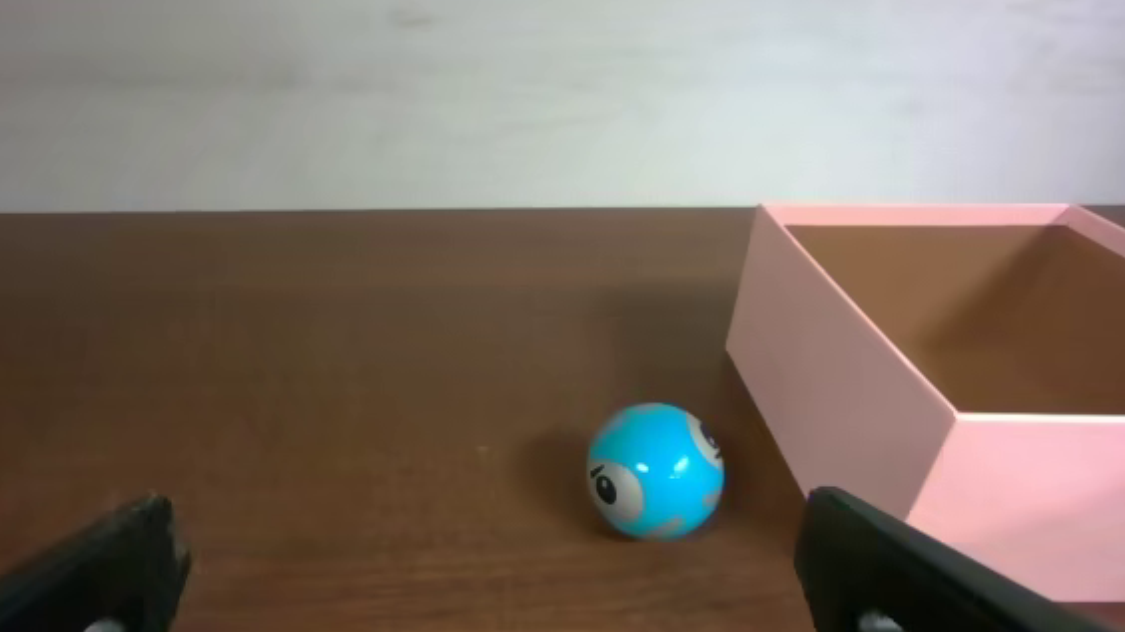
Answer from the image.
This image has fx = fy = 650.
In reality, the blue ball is 5.6 cm wide.
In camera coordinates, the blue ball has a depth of 26.5 cm.
